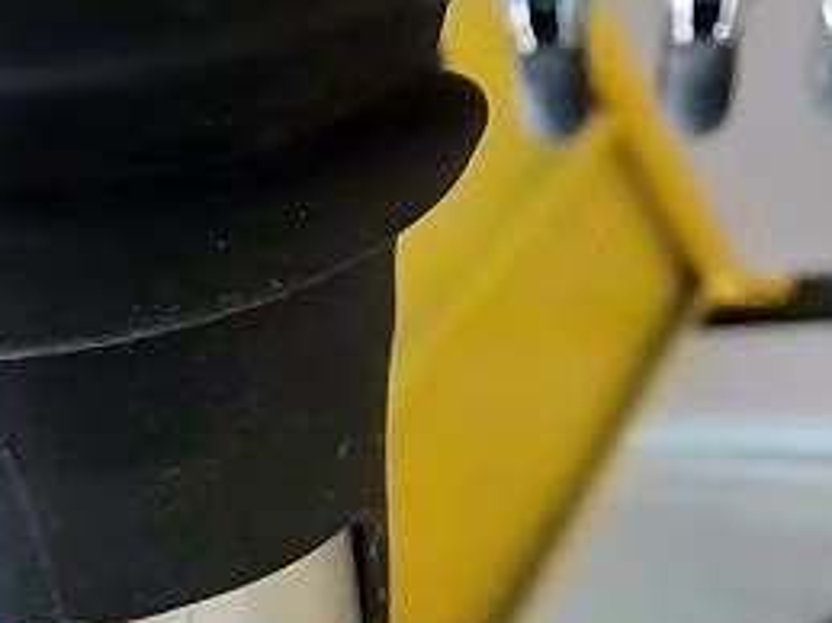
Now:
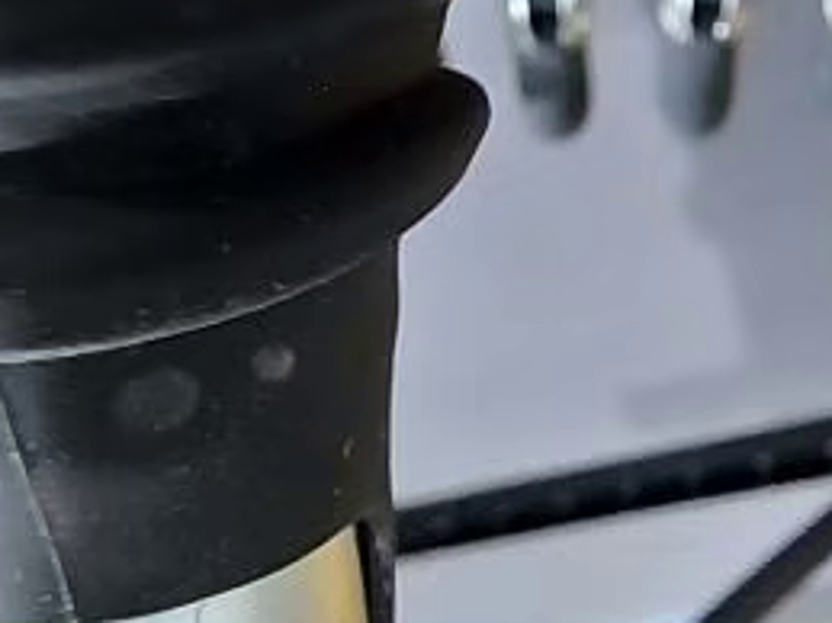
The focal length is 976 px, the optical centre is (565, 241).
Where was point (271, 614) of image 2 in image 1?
on the gripper
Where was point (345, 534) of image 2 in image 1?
on the gripper
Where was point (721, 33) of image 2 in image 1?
on the gripper
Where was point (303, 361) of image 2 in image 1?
on the gripper
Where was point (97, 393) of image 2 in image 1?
on the gripper
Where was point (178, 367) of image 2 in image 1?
on the gripper
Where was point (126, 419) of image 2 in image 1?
on the gripper
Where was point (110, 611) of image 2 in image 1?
on the gripper
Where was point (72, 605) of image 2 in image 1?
on the gripper
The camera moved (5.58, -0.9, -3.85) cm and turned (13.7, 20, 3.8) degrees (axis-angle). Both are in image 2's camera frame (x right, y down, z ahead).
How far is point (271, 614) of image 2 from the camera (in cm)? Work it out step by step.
Same point in image 1: it moves with the camera, so can't triangulate
Depth by eye ≈ 7.7 cm
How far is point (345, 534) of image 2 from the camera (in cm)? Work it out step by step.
Same point in image 1: it moves with the camera, so can't triangulate
Depth by eye ≈ 7.9 cm
